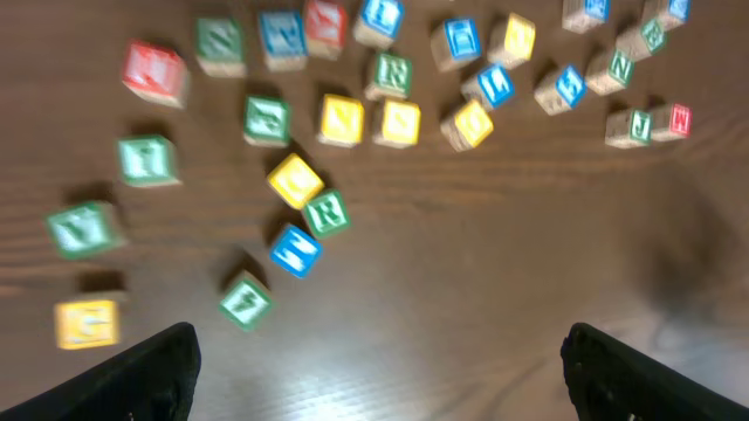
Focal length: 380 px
Q: To switch this shot from landscape to portrait, suppose you rotate it a quarter turn to the right, clockwise. Would the yellow-edged wooden cube at (x=342, y=121) then sit above or below the B-sided cube at (x=157, y=75)?
A: below
Q: Cutting a strip off one side of this photo to lose the yellow cube at (x=295, y=181) but keep the B-sided cube at (x=157, y=75), which side should I cut, left or right?
A: right
